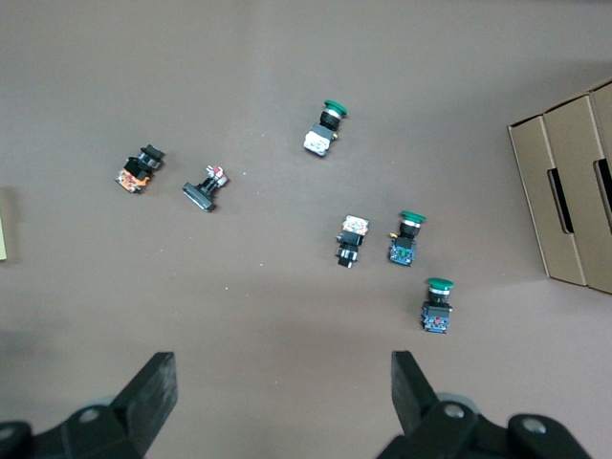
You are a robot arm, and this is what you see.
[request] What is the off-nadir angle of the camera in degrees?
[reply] 4
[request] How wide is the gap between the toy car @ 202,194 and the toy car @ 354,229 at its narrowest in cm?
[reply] 18.8
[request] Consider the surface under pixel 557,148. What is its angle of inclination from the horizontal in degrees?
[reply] 88
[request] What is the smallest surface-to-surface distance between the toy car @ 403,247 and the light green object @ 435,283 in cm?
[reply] 3.6
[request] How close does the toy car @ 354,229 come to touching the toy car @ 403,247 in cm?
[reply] 3.7
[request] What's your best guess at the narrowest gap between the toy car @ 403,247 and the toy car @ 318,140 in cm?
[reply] 14.3
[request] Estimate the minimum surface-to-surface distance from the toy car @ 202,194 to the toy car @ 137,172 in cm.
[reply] 5.5
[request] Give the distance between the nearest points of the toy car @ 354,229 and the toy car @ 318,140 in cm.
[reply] 9.4
